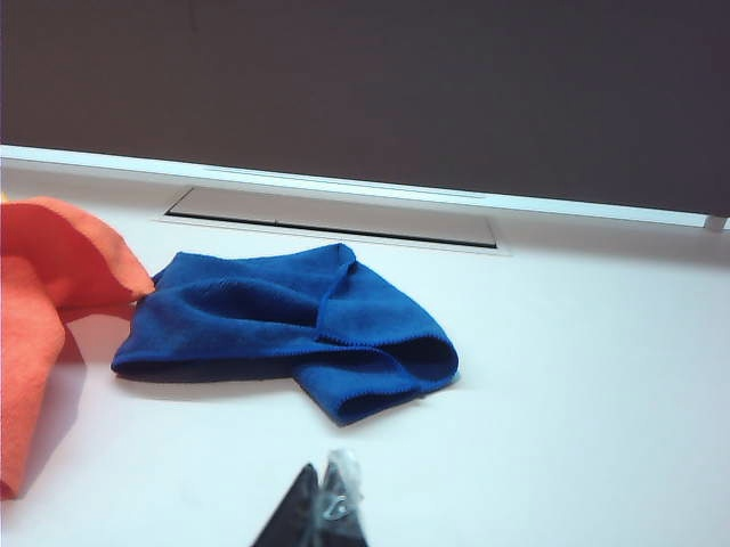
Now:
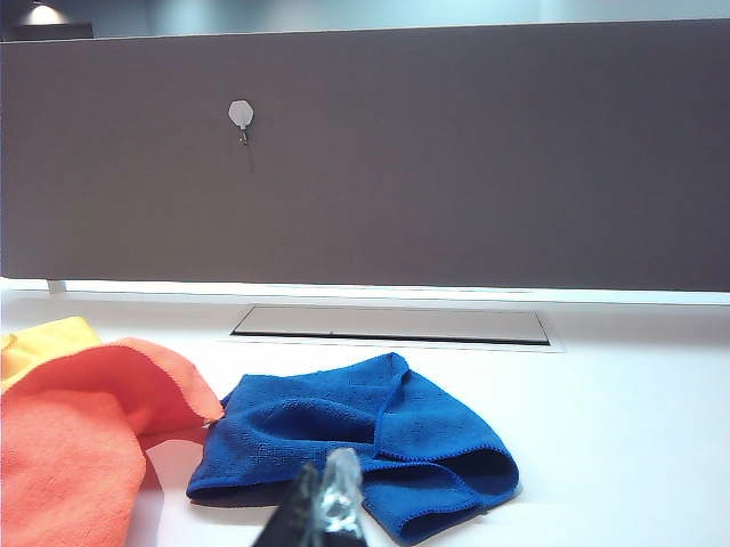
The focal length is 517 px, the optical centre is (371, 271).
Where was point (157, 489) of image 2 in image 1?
[79, 362]
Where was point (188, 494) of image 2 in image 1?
[114, 367]
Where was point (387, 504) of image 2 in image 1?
[326, 384]
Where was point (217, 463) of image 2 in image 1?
[146, 337]
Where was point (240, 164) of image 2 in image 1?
[179, 22]
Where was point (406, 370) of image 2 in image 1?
[353, 262]
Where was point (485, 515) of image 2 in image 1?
[422, 399]
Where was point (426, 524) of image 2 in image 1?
[363, 405]
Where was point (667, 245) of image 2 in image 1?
[621, 159]
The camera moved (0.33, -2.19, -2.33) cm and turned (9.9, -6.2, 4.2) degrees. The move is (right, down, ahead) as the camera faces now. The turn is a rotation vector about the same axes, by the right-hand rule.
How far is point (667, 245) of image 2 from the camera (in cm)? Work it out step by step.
Same point in image 1: (621, 159)
Lens distortion: small
Corrected for the turn = (621, 159) rotated by (-9.9, 6.2, -4.2) degrees = (680, 226)
Shift in y = 226 - 245 = -19 px
Pixels from centre = 226 - 271 = -45 px
Depth = (focal length · move down - pixels from centre · move ahead) / shift = (517 · (-2.19) - (-45) · (-2.33)) / (-19) = (-1132.23 - 104.85) / (-19) = -1237.08 / (-19) = 65.1 cm
